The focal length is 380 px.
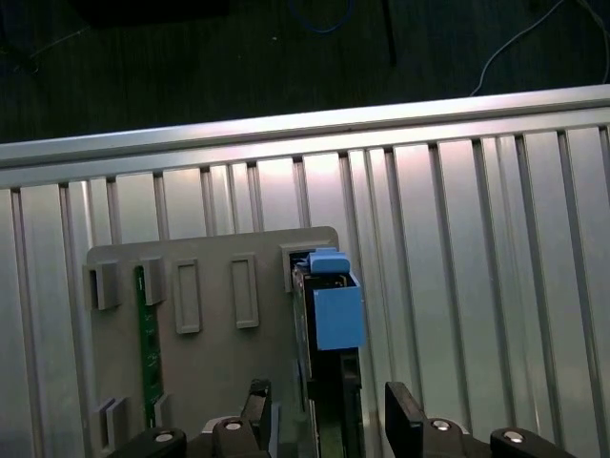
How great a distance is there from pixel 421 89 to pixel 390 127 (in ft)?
3.11

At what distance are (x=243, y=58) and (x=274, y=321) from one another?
103.4cm

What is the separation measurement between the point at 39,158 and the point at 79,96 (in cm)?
98.6

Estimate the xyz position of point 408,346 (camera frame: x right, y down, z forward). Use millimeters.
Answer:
(88, 97, 323)

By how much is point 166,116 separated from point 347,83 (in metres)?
0.56

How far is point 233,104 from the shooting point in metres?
1.13

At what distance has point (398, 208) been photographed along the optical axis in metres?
0.33

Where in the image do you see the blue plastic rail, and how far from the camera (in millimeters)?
[335, 316], 162 millimeters

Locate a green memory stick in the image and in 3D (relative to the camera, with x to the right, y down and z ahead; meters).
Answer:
(148, 334), at (-0.121, 0.077, 0.288)

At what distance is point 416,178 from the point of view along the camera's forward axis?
328 mm

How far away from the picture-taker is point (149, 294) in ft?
0.93

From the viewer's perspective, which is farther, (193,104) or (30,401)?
(193,104)

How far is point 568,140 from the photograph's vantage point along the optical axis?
1.098 feet

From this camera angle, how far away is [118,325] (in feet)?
0.99

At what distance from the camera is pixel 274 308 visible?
309mm

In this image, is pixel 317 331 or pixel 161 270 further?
pixel 161 270

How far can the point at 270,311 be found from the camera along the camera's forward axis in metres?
0.31

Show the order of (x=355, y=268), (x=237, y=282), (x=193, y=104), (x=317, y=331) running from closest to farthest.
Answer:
1. (x=317, y=331)
2. (x=237, y=282)
3. (x=355, y=268)
4. (x=193, y=104)

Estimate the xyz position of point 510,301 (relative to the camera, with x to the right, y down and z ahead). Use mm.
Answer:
(180, 60, 328)
